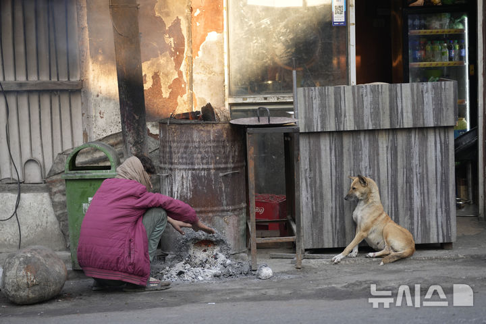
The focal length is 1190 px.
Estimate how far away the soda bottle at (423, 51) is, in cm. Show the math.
Endpoints: (423, 38), (422, 61)
True size ~ 39.0 cm
Size in the image = sqrt((423 - 422)**2 + (61 - 38)**2) = 23 px
Depth = focal length * true size / size in the image = 1190 * 39.0 / 23 = 2017.8 cm
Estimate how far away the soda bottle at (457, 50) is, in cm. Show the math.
Endpoints: (456, 39), (456, 61)
True size ~ 35.5 cm
Size in the image = 61 - 39 = 22 px
Depth = focal length * true size / size in the image = 1190 * 35.5 / 22 = 1920.2 cm
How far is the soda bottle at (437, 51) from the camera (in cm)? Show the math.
Endpoints: (436, 40), (436, 61)
True size ~ 35.3 cm
Size in the image = 61 - 40 = 21 px
Depth = focal length * true size / size in the image = 1190 * 35.3 / 21 = 2000.3 cm
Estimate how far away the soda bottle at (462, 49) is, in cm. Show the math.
Endpoints: (462, 40), (462, 60)
True size ~ 34.5 cm
Size in the image = 60 - 40 = 20 px
Depth = focal length * true size / size in the image = 1190 * 34.5 / 20 = 2052.8 cm
